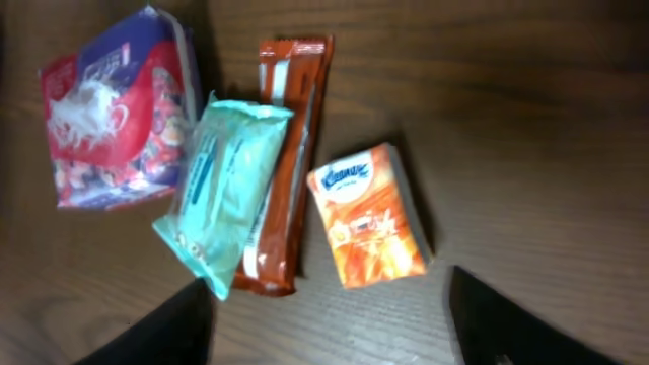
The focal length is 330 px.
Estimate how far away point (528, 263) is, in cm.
17.9
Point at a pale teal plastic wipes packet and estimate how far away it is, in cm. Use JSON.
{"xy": [224, 188], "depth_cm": 19.9}
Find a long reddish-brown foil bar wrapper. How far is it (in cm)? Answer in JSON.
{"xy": [303, 121], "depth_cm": 21.2}
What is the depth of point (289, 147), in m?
0.212
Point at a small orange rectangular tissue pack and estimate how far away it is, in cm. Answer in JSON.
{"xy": [370, 228], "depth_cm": 18.2}
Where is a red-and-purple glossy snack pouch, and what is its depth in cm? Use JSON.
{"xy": [112, 121], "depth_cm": 22.2}
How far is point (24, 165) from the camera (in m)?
0.364
